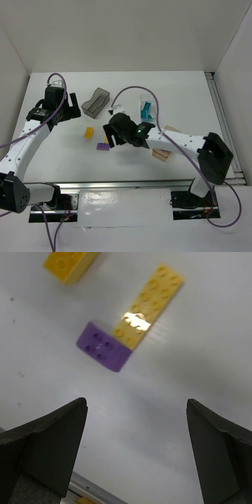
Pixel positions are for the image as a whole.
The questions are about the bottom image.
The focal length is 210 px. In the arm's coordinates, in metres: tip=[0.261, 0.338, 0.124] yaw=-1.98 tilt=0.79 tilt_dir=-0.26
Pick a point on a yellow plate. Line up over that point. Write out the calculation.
Yellow plate: at (149, 307)
Spot straight below the gripper: (151, 384)
Offset right in the image ≈ -0.001 m
Offset up in the image ≈ 0.088 m
Image right, in the arm's axes = (cos(yaw), sin(yaw)) = (cos(-1.98), sin(-1.98)) = (-0.398, -0.917)
Image up, in the arm's axes = (-sin(yaw), cos(yaw)) = (0.917, -0.398)
Move = offset right * image right + offset up * image up = -0.001 * (-0.398, -0.917) + 0.088 * (0.917, -0.398) = (0.081, -0.034) m
Target = tip + move = (0.261, 0.338) + (0.081, -0.034) = (0.342, 0.304) m
Length of the move = sqrt(0.081^2 + (-0.034)^2) = 0.088 m
Lined up before moving (within 0.02 m)? 0.088 >= 0.02, so no
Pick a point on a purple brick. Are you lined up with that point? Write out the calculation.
Purple brick: at (103, 346)
Spot straight below the gripper: (151, 384)
Offset right in the image ≈ -0.052 m
Offset up in the image ≈ 0.044 m
Image right, in the arm's axes = (cos(yaw), sin(yaw)) = (cos(-1.98), sin(-1.98)) = (-0.398, -0.917)
Image up, in the arm's axes = (-sin(yaw), cos(yaw)) = (0.917, -0.398)
Move = offset right * image right + offset up * image up = -0.052 * (-0.398, -0.917) + 0.044 * (0.917, -0.398) = (0.061, 0.030) m
Target = tip + move = (0.261, 0.338) + (0.061, 0.030) = (0.322, 0.368) m
Length of the move = sqrt(0.061^2 + 0.030^2) = 0.068 m
Lined up (within 0.02 m)? 0.068 >= 0.02, so no
